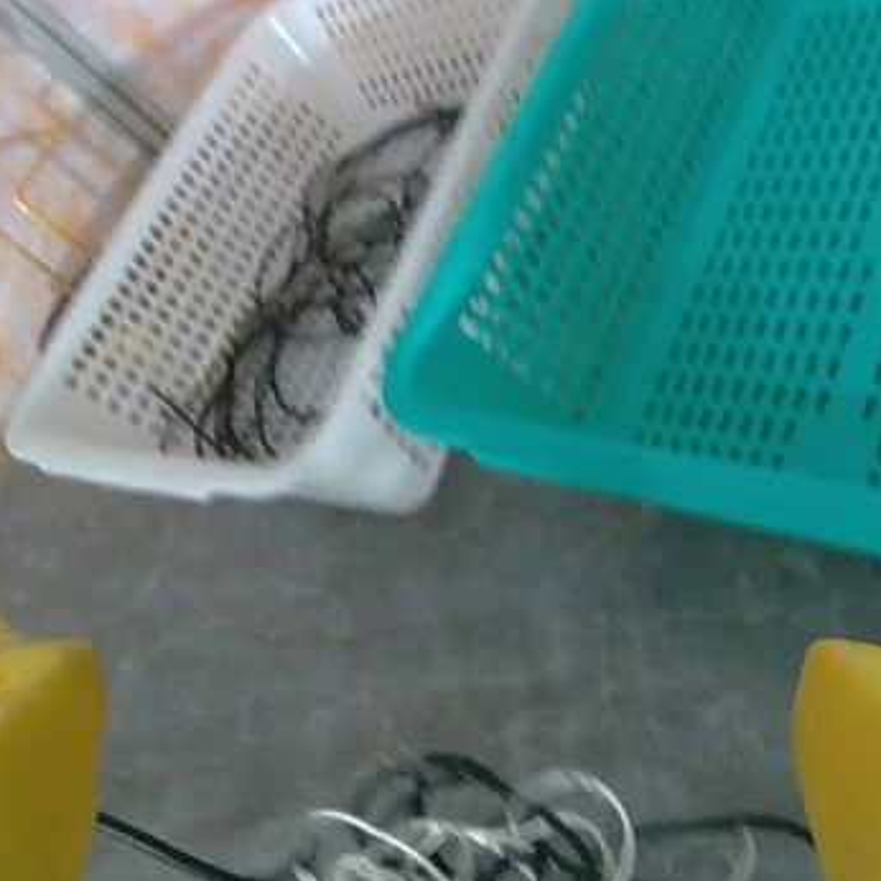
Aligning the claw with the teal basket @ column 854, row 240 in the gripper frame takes 17.0 cm right and 8.2 cm down.
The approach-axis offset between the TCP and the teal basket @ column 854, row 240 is 32.0 cm.
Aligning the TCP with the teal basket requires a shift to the right.
